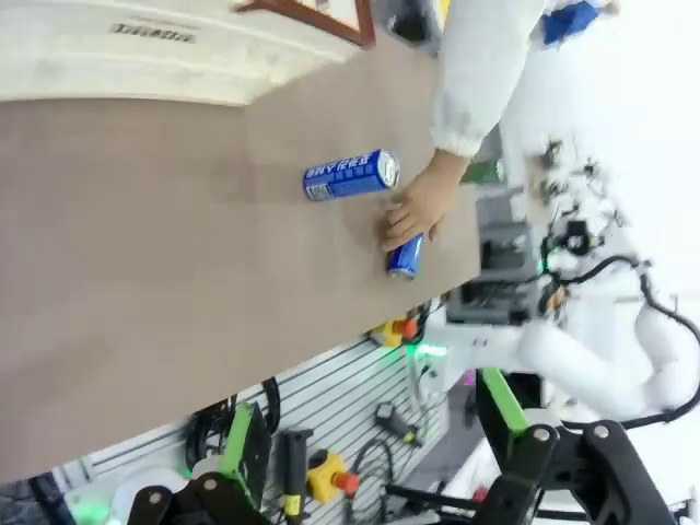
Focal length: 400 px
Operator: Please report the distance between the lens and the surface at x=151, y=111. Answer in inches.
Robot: 14.6 inches
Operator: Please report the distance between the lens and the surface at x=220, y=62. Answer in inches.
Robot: 12.9 inches
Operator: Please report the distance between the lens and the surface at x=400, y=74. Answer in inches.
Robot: 31.3 inches
